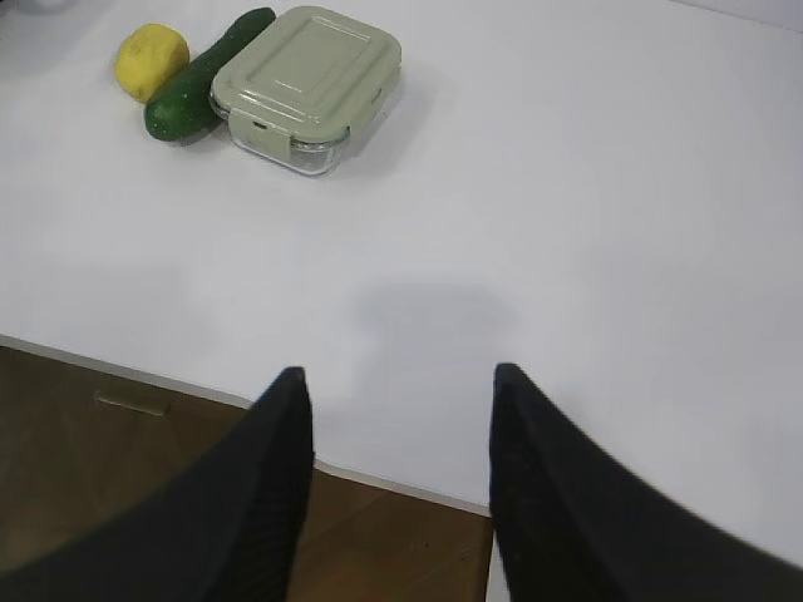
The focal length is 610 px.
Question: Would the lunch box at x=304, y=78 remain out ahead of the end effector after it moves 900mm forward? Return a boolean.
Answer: False

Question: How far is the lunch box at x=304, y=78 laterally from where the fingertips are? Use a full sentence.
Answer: The left-right offset of the lunch box at x=304, y=78 with respect to the end effector is 59mm to the left.

